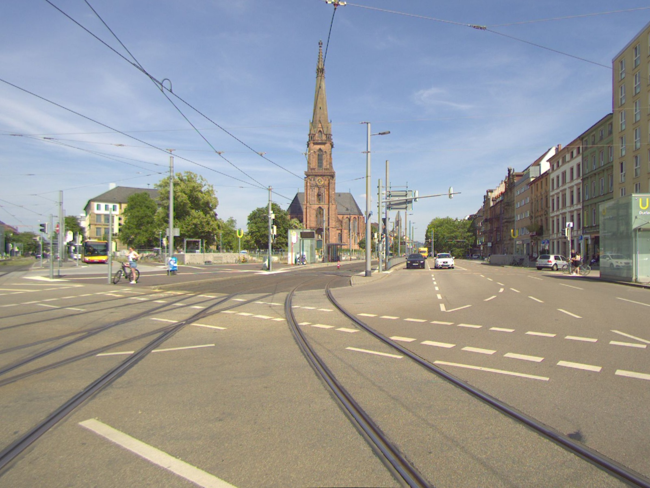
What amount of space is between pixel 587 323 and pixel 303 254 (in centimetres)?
4226

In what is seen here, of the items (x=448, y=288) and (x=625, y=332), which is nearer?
(x=625, y=332)

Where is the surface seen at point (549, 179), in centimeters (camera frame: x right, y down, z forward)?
(3824, -1049, 6550)

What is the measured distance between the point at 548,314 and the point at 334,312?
494 centimetres

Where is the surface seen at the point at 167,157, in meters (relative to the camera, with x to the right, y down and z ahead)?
(-10.53, -5.57, 27.89)

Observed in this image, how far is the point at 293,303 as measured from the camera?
37.6ft

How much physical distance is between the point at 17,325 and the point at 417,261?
111 ft

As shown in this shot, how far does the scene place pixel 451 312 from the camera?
930 cm

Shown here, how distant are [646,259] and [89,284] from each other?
25805 millimetres

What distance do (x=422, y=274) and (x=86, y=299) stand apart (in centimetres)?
1627

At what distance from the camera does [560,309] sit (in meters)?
9.30

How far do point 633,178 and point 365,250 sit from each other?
3317cm

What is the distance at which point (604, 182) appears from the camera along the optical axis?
4535cm

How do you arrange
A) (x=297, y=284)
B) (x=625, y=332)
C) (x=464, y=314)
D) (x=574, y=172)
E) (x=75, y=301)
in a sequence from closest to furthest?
(x=625, y=332) < (x=464, y=314) < (x=75, y=301) < (x=297, y=284) < (x=574, y=172)

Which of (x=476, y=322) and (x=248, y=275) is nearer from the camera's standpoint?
(x=476, y=322)

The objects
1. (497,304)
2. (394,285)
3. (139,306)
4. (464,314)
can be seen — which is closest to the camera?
(464,314)

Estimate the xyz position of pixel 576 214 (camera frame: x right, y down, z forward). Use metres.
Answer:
(35.86, -3.99, 54.48)

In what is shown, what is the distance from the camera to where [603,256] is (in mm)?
21229

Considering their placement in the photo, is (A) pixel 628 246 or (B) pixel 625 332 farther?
(A) pixel 628 246

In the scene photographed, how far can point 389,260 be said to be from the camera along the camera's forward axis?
3787 cm

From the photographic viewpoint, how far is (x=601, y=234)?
70.1ft

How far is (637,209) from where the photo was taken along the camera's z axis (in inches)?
734

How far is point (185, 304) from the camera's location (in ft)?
37.2
